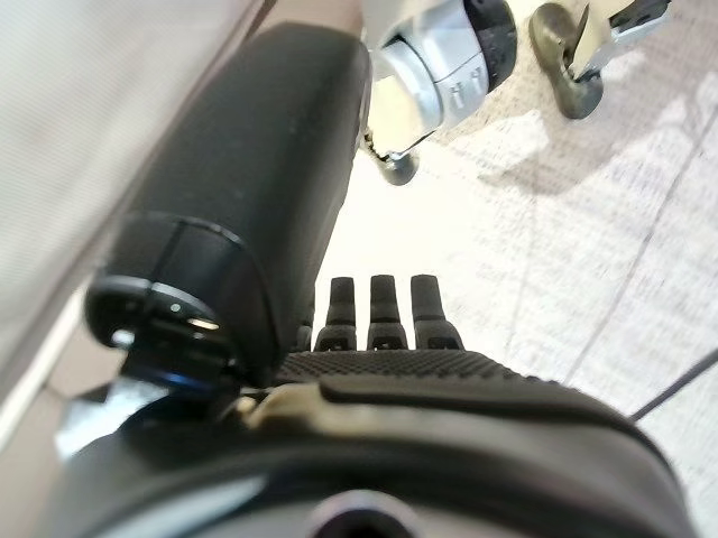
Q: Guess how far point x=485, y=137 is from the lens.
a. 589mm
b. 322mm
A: a
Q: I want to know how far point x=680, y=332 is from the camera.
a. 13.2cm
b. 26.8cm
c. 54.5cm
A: c
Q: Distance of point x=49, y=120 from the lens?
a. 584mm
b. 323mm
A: b
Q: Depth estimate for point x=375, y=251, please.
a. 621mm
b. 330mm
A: a
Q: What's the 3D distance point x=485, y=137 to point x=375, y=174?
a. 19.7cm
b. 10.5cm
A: a
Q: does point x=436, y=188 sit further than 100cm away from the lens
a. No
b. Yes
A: a
